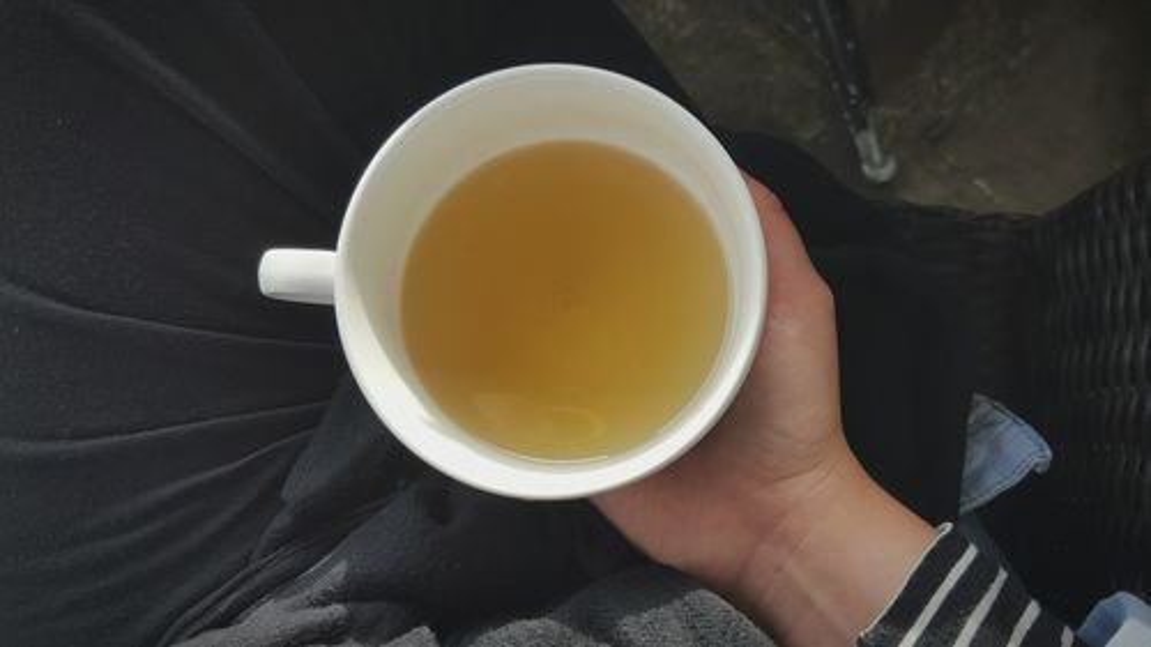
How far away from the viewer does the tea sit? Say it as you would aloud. four hundred thirty-eight millimetres
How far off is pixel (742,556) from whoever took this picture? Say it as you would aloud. four hundred forty-nine millimetres
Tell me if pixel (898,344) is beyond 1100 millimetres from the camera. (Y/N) N
